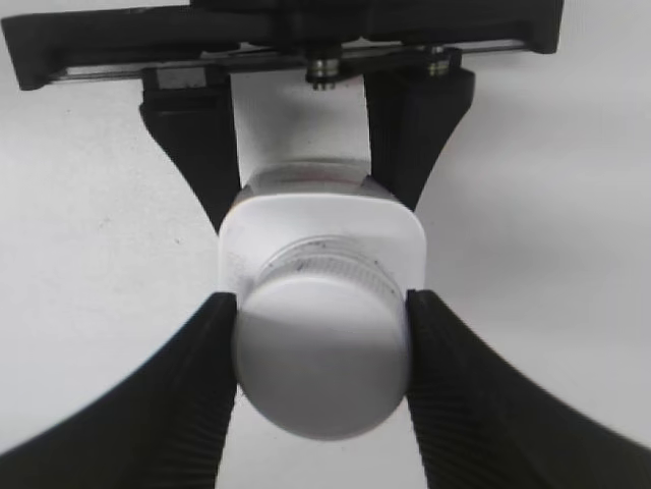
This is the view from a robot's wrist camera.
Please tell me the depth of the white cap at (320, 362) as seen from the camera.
Approx. 9.4cm.
